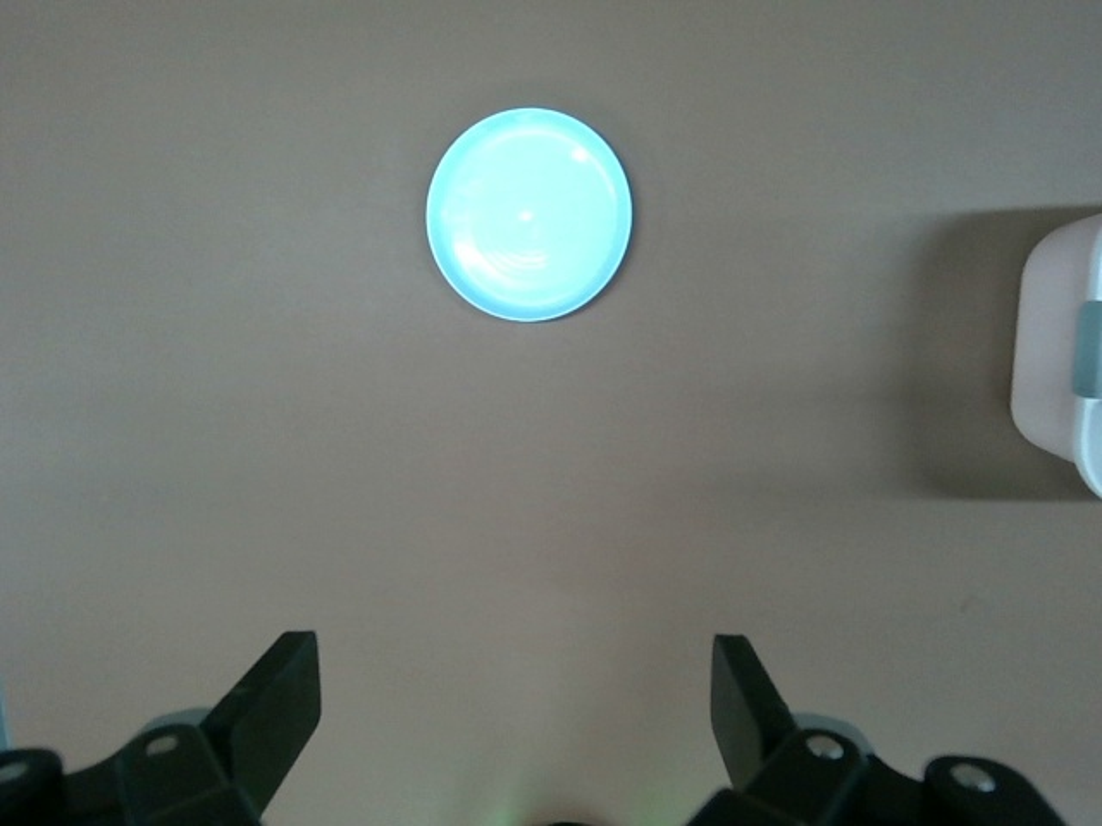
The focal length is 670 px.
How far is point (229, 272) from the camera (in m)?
0.651
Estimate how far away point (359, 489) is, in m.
0.675
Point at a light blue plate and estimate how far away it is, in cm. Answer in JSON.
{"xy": [527, 214], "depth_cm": 60.6}
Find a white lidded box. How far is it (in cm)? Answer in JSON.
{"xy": [1061, 362], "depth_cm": 49.7}
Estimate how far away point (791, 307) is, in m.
0.603
